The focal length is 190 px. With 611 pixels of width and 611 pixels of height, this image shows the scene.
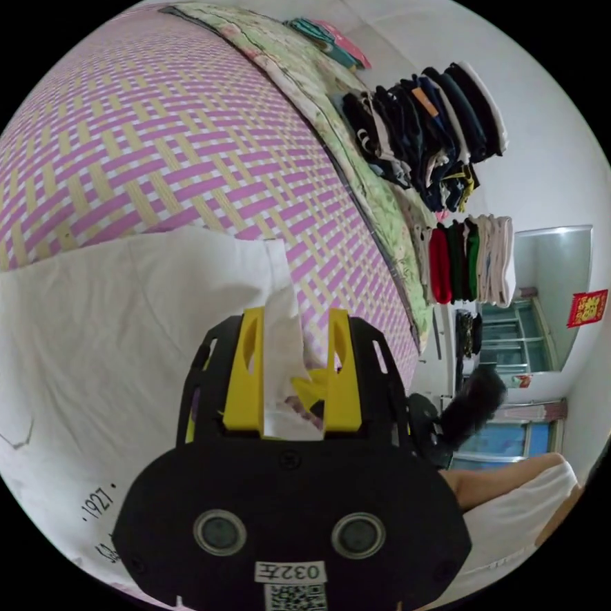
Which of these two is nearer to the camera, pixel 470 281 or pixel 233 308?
pixel 233 308

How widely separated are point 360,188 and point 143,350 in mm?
641

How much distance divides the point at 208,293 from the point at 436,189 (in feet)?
4.729

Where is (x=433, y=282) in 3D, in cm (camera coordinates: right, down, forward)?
(50.8, -9.1, 67.7)

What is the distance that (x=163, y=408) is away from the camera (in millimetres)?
173

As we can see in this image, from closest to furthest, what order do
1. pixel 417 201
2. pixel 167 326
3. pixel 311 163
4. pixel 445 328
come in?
pixel 167 326 → pixel 311 163 → pixel 417 201 → pixel 445 328

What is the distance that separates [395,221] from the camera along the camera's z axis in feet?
1.973

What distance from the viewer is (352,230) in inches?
19.58

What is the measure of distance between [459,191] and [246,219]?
1402mm

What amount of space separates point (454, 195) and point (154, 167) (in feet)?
5.092

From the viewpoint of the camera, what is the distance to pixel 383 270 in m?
0.597

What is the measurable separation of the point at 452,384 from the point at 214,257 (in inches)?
134.95

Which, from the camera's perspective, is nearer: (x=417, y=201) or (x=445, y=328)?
(x=417, y=201)

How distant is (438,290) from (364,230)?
40.4 cm

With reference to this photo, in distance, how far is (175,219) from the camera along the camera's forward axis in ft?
0.681

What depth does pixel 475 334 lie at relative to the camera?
1.916m

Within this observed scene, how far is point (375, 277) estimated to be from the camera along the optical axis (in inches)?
21.63

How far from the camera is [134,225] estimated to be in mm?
170

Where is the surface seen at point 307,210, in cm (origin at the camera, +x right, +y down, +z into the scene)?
(0.5, -20.0, 38.2)

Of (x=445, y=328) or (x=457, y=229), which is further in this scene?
(x=445, y=328)

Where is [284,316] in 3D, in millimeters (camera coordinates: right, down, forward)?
(-34, 18, 303)

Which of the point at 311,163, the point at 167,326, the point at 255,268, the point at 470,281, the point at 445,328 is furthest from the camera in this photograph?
the point at 445,328

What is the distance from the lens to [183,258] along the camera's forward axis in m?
0.214
